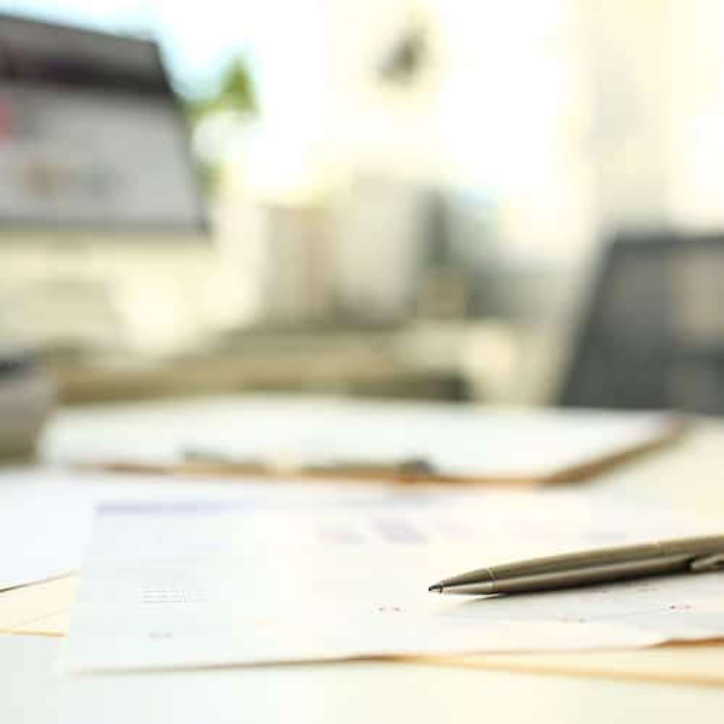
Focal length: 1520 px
What's the as-the-crow-flies distance from the clipboard at (442, 462) to the papers on clipboard at (368, 440)? -> 7.6 centimetres.
Which is farther out, the papers on clipboard at (368, 440) or the pen barrel at (590, 574)? -> The papers on clipboard.
